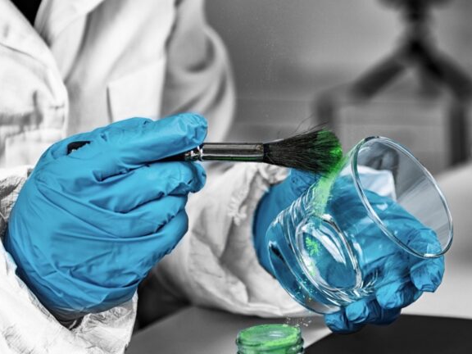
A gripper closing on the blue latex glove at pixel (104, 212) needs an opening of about 86 millimetres.
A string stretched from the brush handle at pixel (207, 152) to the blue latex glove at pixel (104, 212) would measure 65 millimetres.
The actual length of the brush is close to 148 millimetres.
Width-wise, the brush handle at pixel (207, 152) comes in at 9 millimetres.
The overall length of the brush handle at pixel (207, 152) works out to 106 millimetres.
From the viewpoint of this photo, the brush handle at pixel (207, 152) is 634 millimetres away.
